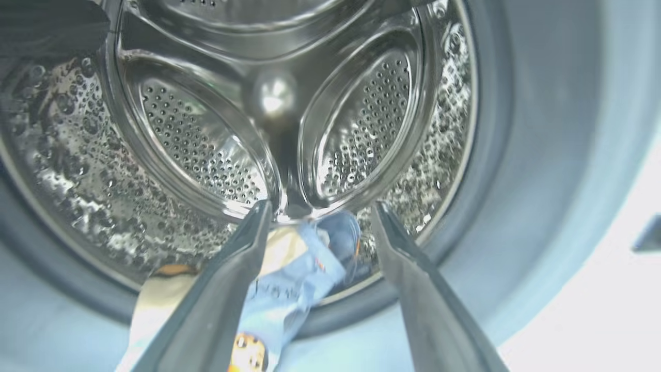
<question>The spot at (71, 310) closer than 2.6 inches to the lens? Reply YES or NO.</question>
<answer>NO</answer>
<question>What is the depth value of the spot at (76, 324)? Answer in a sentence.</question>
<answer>In camera coordinates, the spot at (76, 324) has a depth of 6.2 inches.</answer>
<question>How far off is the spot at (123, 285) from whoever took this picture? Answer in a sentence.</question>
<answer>The estimated depth of the spot at (123, 285) from the camera is 7.8 inches.</answer>
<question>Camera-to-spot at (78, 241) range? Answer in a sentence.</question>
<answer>The distance between the lens and the spot at (78, 241) is 7.7 inches.</answer>
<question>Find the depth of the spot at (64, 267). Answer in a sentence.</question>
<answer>From the viewpoint of this photo, the spot at (64, 267) is 6.9 inches away.</answer>
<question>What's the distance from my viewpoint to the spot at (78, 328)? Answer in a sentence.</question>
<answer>The spot at (78, 328) is at a depth of 6.1 inches.</answer>
